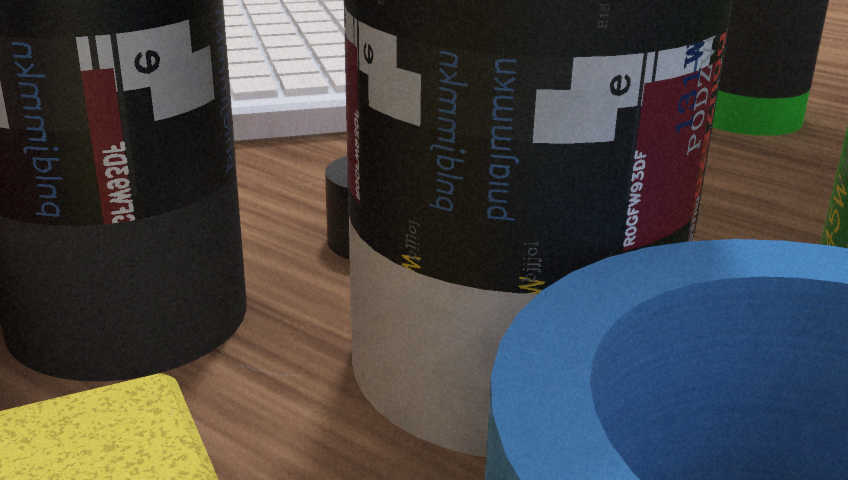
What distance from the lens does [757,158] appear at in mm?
348

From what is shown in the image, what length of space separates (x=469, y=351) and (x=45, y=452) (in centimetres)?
7.9

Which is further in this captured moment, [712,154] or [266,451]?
[712,154]

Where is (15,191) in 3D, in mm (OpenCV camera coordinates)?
(-85, -10, 201)

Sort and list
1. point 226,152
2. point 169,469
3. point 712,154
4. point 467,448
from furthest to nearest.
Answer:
point 712,154, point 226,152, point 467,448, point 169,469

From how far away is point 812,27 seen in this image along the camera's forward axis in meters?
0.353

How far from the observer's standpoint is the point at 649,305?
0.164 meters

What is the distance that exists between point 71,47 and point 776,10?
257 millimetres

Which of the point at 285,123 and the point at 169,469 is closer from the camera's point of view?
the point at 169,469

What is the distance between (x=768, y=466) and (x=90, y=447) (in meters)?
0.128

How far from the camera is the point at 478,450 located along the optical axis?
0.653ft

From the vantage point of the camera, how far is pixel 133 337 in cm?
21.7

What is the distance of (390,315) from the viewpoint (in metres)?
0.197

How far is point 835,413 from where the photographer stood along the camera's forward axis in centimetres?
18.1

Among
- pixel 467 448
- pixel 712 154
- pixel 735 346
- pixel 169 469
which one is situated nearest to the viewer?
pixel 169 469

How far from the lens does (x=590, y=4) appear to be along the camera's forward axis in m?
0.156

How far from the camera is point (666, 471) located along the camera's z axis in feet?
0.618

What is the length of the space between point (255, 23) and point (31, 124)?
25.7 cm

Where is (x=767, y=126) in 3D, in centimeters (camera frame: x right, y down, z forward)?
(13.1, -4.3, 36.7)

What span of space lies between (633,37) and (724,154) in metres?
0.205

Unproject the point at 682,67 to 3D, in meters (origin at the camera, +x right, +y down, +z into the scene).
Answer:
(0.045, -0.030, 0.169)

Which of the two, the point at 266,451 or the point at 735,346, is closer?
the point at 735,346
